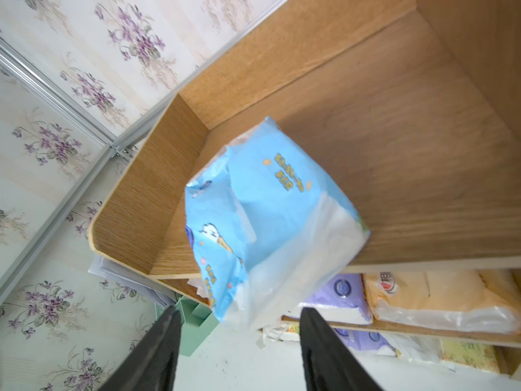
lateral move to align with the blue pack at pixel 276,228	0.022 m to the right
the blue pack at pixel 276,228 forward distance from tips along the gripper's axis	0.036 m
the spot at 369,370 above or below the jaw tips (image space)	below
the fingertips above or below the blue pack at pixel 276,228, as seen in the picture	below
